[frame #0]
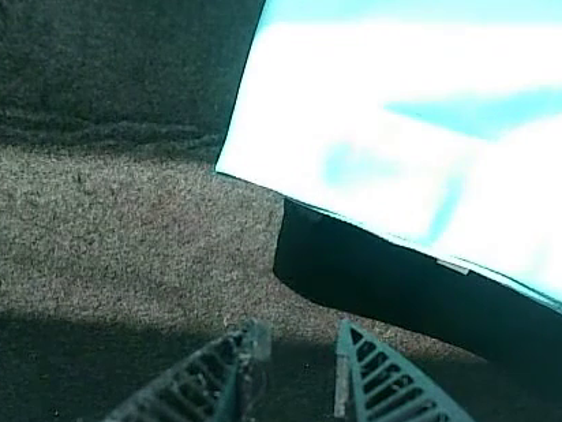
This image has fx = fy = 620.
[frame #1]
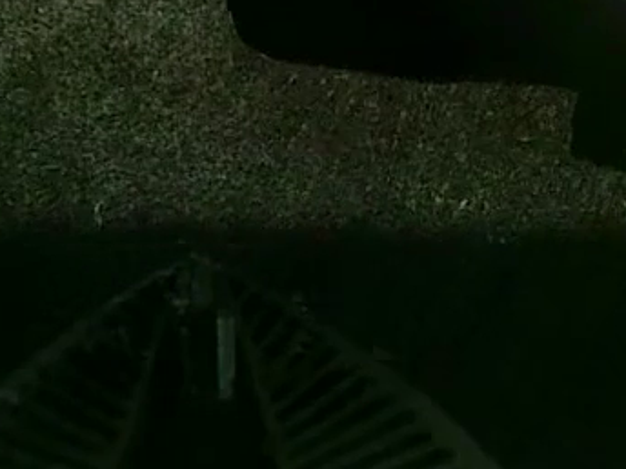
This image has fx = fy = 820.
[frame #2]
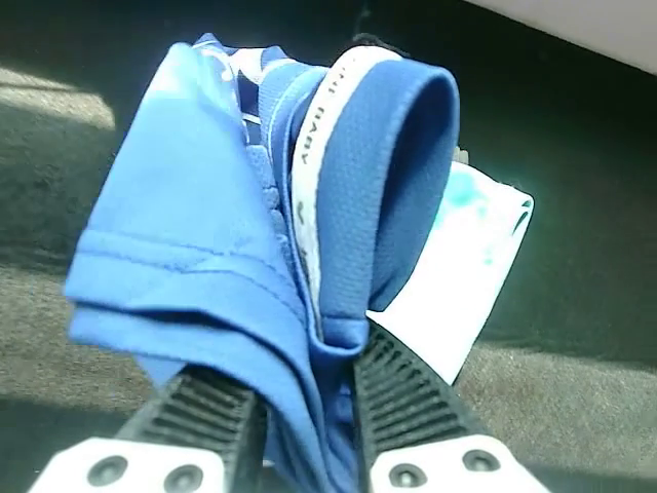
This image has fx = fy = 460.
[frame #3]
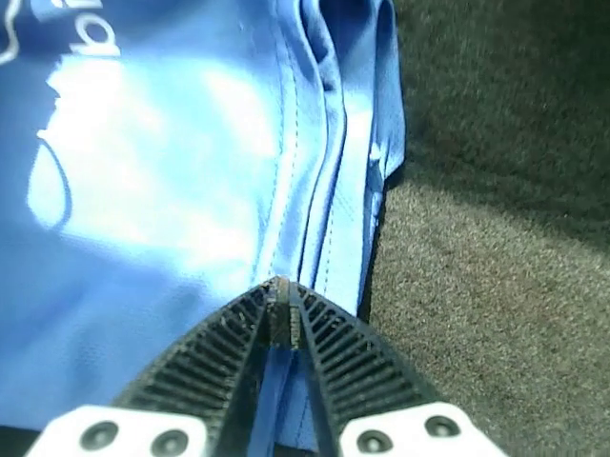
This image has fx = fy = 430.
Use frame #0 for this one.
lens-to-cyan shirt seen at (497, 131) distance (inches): 8.2
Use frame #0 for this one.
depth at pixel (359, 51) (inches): 8.2
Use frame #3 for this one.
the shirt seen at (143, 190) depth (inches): 6.1
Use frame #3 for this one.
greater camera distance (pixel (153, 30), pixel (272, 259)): pixel (153, 30)
